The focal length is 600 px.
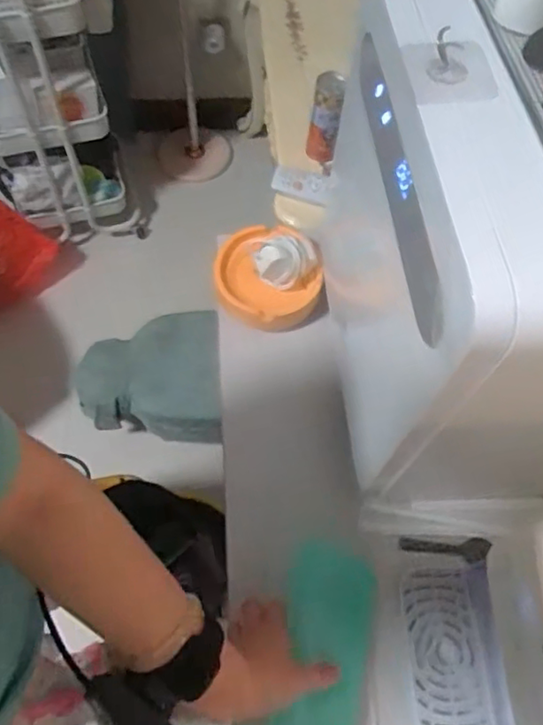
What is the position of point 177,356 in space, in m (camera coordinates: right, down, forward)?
(-0.188, -0.016, 1.183)

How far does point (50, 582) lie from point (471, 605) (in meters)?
0.429

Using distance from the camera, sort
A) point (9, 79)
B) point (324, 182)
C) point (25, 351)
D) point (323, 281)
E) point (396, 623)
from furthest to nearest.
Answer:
point (25, 351) → point (9, 79) → point (324, 182) → point (323, 281) → point (396, 623)

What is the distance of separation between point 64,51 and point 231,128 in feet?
2.096

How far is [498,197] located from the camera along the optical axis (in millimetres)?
347

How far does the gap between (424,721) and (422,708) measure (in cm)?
1.0

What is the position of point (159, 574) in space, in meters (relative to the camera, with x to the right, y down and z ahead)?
(-0.083, 0.153, 0.456)

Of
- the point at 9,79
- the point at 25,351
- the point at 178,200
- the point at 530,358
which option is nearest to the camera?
the point at 530,358

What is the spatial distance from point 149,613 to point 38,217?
1.196 m

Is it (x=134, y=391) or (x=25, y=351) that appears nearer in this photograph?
(x=134, y=391)

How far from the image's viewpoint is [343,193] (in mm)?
846

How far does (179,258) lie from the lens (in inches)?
64.46

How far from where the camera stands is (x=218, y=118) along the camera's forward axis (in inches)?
67.13

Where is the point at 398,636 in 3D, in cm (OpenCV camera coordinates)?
(12.4, 26.4, 63.0)

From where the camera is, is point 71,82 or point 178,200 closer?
point 71,82

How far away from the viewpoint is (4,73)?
1139 millimetres

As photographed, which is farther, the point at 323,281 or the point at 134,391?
the point at 134,391

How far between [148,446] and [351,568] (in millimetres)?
855

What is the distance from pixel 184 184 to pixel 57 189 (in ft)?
1.367

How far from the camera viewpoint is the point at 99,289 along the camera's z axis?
166.6 centimetres

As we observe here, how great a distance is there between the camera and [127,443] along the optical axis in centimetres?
138.4

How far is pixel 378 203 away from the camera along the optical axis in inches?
32.04

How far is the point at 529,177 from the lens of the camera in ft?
1.145
